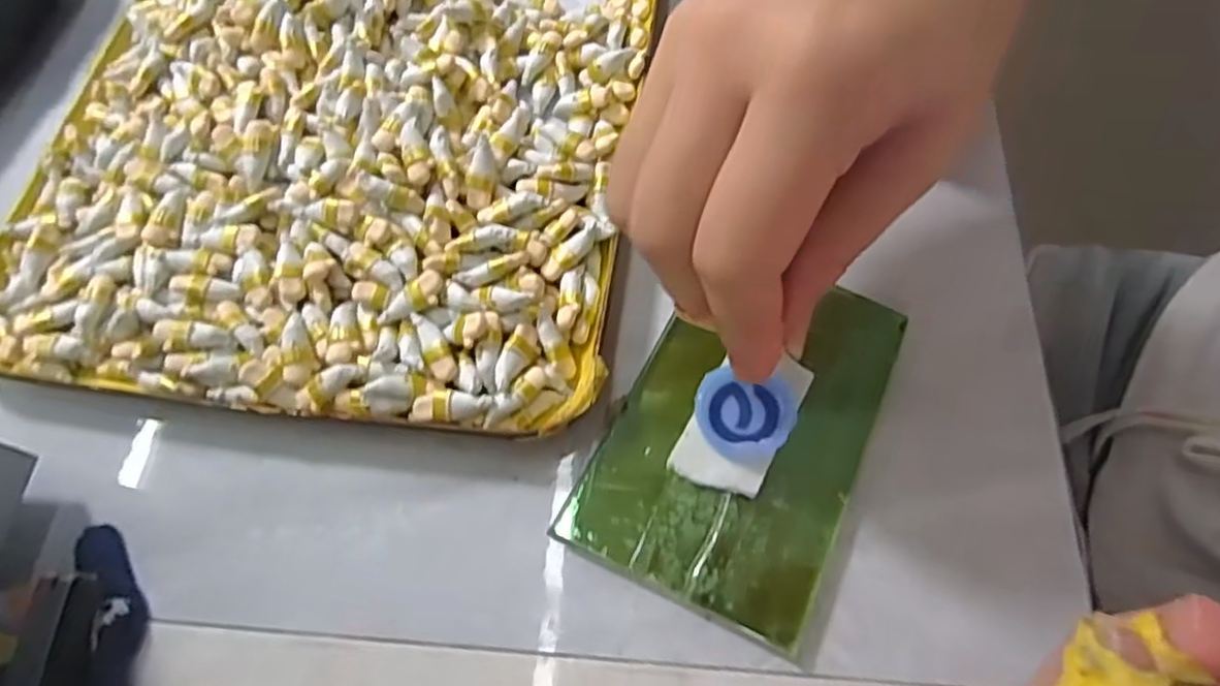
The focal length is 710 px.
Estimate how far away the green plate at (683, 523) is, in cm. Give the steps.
Opposite edges: (844, 289), (685, 607)
Real span ≈ 10.0 cm
Span in the image = √((844 - 685)² + (607 - 289)²) = 356 px
Depth = focal length × real span / span in the image = 710 × 10.0 / 356 = 19.9 cm
